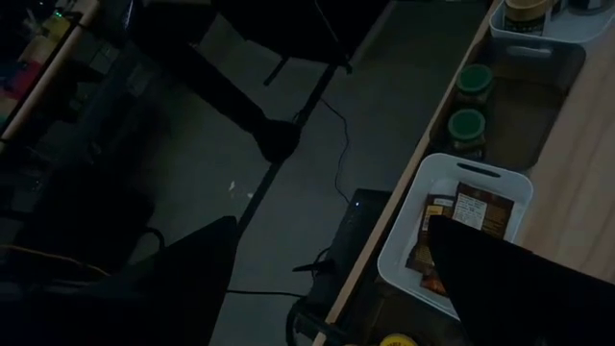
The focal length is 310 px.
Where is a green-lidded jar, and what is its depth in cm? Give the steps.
Position in the image: (466, 121)
Edge pixels: (466, 109), (466, 154)
Size in pixels = 154 - 109 = 45 px
Real size ≈ 6.1 cm
Depth = focal length × real size / size in pixels = 310 × 6.1 / 45 = 42.0 cm
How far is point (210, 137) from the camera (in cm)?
227.6
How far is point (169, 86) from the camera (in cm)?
268.6
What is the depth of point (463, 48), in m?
1.566
